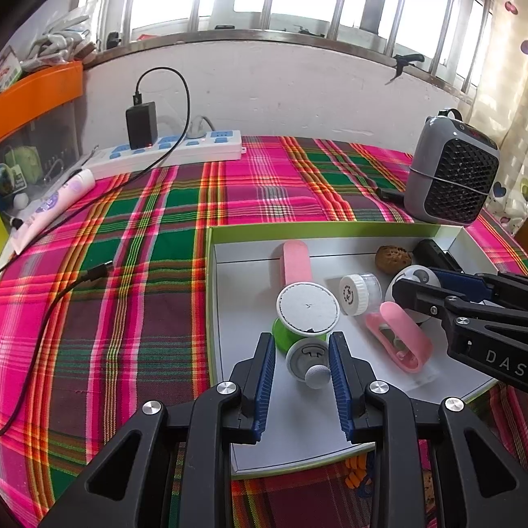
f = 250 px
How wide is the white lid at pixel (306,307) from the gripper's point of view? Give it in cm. roughly 3.3cm
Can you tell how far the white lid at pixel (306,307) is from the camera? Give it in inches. roughly 5.1in
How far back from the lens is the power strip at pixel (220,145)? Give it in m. roughly 0.295m
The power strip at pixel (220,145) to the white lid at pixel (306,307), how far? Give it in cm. roughly 27.9cm
